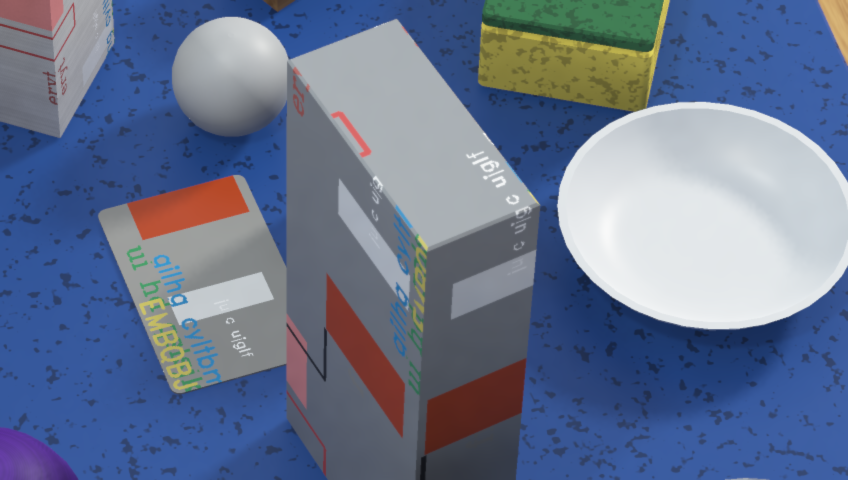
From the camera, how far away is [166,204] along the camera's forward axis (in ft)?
3.794

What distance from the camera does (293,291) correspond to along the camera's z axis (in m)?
1.041

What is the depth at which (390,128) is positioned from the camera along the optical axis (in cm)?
95.0

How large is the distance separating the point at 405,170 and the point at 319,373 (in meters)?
0.128

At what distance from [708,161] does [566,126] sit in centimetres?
5.4

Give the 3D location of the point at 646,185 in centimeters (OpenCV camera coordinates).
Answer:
(7.8, -1.9, 116.4)

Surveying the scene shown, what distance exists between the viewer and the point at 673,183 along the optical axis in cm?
116.6

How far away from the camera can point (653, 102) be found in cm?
119.7

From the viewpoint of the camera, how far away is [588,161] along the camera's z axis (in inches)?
45.44

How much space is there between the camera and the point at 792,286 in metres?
1.133

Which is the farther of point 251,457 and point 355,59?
point 251,457

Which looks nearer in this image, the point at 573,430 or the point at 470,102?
the point at 573,430

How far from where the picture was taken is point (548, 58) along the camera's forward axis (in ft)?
3.868

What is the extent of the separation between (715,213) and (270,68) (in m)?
0.164

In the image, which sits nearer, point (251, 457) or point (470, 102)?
point (251, 457)

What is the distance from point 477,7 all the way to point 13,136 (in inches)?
7.08

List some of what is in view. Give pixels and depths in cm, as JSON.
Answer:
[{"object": "box", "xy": [402, 270], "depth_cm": 94.4}, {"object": "card", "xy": [203, 281], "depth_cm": 113.4}]

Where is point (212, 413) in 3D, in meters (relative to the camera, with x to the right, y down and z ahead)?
(-0.070, 0.058, 1.099)
